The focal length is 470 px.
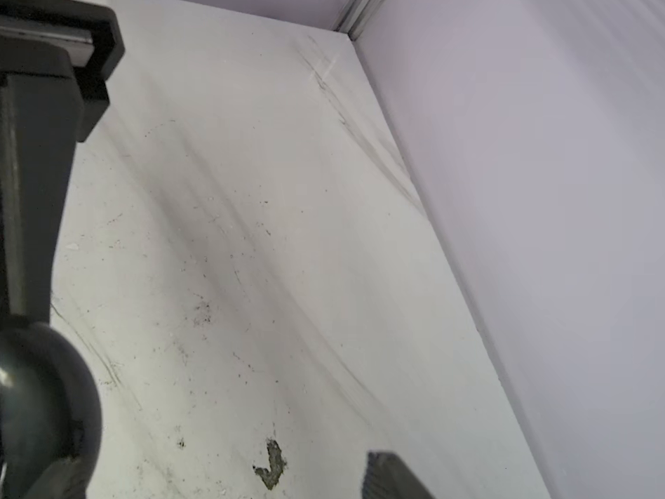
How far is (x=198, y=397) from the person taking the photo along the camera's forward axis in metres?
0.362

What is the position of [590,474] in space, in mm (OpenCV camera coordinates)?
(223, 188, 514)

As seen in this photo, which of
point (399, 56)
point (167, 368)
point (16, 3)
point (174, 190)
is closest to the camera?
point (16, 3)

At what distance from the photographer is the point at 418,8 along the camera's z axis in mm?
670

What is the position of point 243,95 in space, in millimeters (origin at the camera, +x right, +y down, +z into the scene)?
(-110, -175, 552)

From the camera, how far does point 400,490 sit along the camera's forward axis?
8.8 centimetres

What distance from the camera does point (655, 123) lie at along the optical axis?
465 millimetres

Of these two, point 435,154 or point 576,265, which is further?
point 435,154

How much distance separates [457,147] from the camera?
2.036 feet

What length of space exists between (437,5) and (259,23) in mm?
232

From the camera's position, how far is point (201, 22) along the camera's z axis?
575 mm

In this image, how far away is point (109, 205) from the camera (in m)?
0.391

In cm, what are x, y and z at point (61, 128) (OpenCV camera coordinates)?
(-7.0, -2.9, 10.8)

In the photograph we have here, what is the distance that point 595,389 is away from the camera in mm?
508

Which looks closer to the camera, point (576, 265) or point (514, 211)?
point (576, 265)

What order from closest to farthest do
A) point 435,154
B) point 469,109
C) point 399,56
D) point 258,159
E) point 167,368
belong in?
1. point 167,368
2. point 258,159
3. point 469,109
4. point 435,154
5. point 399,56

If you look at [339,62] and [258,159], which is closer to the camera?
[258,159]

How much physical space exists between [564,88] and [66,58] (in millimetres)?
514

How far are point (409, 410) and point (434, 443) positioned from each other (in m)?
0.032

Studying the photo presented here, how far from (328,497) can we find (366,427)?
0.221 ft

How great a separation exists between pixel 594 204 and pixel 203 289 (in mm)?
367

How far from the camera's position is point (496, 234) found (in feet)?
1.914
